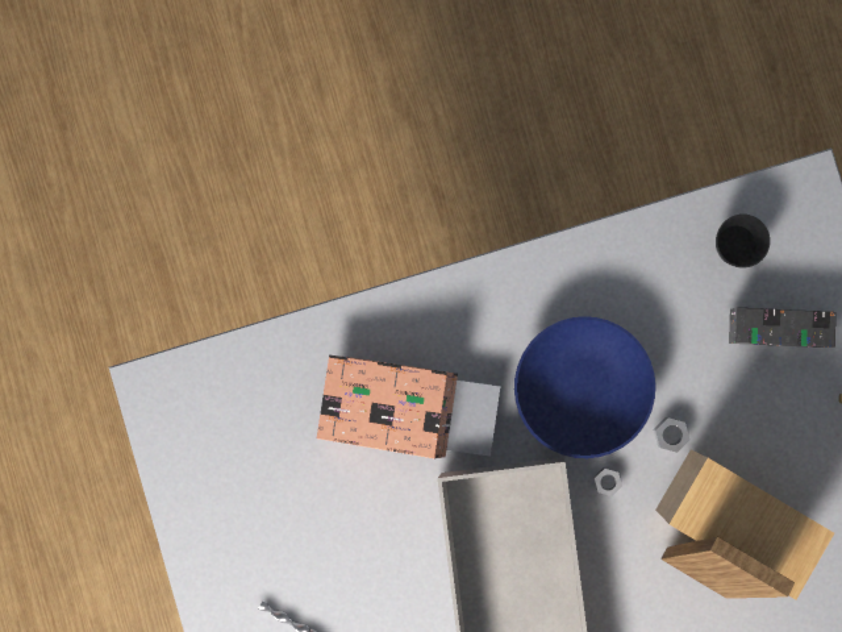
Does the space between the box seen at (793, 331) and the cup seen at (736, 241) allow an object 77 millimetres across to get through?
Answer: No
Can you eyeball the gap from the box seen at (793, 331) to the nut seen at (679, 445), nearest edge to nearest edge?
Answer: 95 millimetres
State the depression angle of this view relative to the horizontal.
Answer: 84°
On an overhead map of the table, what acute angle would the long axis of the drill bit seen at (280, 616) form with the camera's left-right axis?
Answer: 30°
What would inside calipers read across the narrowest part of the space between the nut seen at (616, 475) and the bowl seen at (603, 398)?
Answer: 26 millimetres
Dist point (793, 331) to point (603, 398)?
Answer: 206 millimetres
